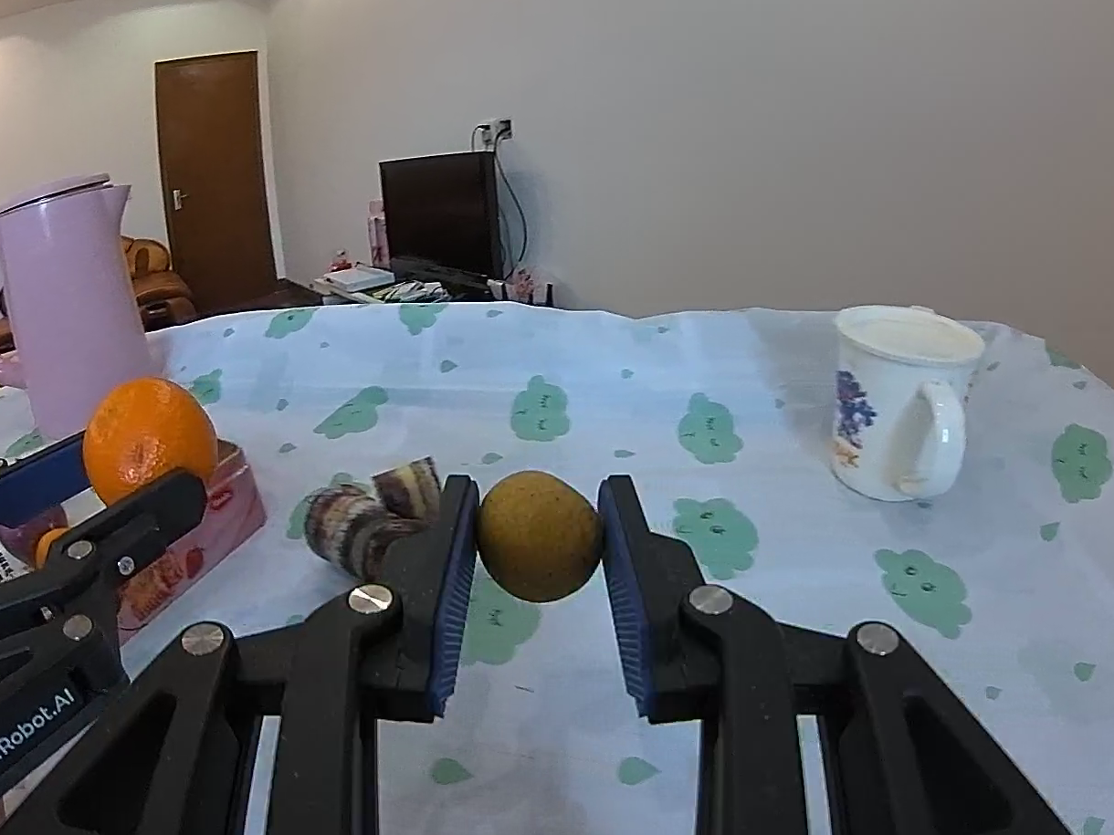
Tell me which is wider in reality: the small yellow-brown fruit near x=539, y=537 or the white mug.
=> The white mug.
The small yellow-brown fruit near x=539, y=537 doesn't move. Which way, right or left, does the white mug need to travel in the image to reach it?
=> Left.
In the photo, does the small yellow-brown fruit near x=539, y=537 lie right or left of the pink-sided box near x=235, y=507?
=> Right.
